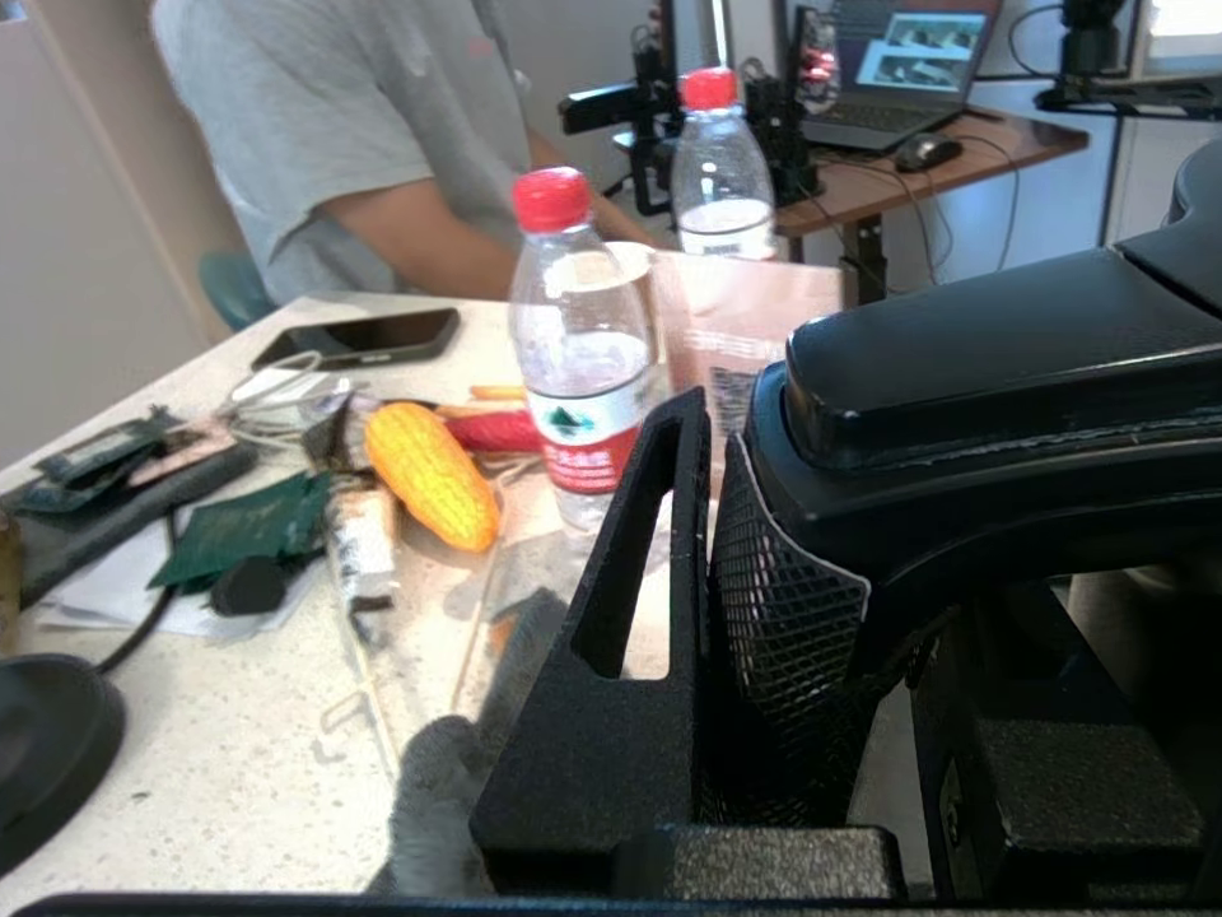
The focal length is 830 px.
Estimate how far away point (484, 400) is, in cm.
62.4
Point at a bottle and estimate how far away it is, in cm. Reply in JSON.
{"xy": [579, 326], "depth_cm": 37.1}
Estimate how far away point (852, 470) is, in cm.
7.5
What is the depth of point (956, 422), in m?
0.07
